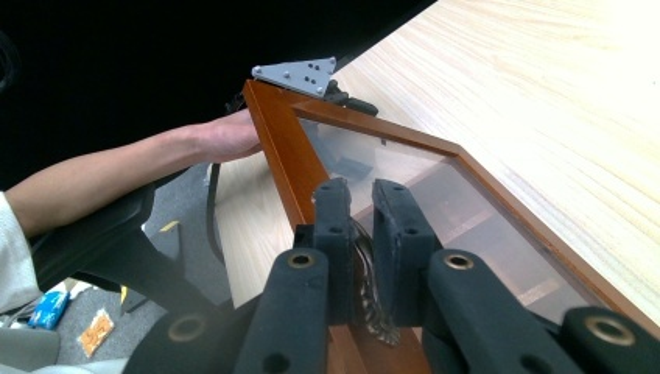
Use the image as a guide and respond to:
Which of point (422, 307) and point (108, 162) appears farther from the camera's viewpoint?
point (108, 162)

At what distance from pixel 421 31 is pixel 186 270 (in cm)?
141.9

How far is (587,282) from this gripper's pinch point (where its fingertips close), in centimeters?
20.8

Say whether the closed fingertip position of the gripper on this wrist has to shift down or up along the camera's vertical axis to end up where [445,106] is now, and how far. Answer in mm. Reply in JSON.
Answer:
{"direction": "up", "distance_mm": 104}

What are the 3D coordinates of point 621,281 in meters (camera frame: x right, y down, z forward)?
(0.213, 0.069, 0.245)

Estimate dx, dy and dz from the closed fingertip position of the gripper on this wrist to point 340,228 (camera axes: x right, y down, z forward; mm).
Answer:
(-6, 4, -27)

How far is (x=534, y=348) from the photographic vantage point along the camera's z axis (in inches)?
1.98

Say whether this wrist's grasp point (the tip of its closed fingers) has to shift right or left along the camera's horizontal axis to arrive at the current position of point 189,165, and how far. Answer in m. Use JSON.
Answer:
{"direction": "left", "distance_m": 0.184}

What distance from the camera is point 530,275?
0.226 metres

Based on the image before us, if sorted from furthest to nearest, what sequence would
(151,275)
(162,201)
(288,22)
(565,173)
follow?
(162,201)
(288,22)
(151,275)
(565,173)

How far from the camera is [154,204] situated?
1938mm

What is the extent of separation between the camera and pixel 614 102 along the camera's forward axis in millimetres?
321

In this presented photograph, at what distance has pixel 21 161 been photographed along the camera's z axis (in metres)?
0.695

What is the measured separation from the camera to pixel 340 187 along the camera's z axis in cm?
12.0

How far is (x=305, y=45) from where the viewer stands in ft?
2.238

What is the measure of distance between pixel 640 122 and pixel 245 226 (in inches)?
17.01

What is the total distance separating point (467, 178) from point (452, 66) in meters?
0.213

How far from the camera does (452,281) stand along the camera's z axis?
65 millimetres

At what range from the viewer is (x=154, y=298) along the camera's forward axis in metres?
0.553

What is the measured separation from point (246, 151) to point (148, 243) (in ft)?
0.767

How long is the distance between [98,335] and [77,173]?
149.2 centimetres

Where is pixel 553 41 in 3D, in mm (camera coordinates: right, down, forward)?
(262, -170, 393)

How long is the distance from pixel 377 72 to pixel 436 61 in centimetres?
8.8

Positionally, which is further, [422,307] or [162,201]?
[162,201]

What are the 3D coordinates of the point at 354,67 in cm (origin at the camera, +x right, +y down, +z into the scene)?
(4.0, -19.1, 54.3)

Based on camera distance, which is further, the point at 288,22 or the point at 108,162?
the point at 288,22

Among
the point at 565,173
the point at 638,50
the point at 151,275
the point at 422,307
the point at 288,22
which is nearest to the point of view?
the point at 422,307
